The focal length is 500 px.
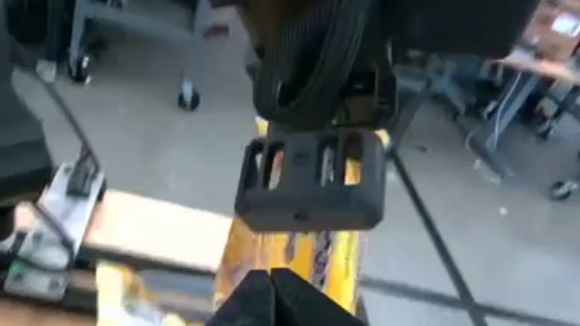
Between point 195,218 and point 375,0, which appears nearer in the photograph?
point 375,0

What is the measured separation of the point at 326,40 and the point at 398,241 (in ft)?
7.265

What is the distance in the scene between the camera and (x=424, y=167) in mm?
3091

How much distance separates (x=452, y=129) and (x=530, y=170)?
57.4cm

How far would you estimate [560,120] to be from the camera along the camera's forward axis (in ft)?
13.848

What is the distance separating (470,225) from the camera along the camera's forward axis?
2.690m

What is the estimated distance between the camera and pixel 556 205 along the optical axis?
3.273 metres

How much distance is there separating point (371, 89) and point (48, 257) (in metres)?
0.341

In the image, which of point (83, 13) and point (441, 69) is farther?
point (441, 69)

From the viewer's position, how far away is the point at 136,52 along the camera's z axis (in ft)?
9.787

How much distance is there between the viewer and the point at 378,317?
6.008 feet

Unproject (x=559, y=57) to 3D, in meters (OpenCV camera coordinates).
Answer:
(1.574, -0.615, 3.243)

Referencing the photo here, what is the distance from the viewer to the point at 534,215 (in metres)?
3.070

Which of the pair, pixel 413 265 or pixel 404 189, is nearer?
pixel 413 265

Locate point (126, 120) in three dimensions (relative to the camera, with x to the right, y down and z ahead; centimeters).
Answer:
(-78.8, -20.7, 231.1)

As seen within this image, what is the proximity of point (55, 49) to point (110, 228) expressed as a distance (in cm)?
218.5

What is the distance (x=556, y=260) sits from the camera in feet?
8.804

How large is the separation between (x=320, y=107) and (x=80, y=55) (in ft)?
8.341

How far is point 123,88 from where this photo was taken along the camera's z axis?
2.558 metres

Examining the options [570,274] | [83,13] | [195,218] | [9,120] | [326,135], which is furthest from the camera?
[570,274]

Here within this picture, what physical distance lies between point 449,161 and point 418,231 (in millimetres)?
974

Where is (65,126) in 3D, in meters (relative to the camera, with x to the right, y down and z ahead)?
(-0.967, -0.161, 2.028)

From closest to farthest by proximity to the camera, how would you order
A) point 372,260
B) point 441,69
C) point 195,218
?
point 195,218 < point 372,260 < point 441,69
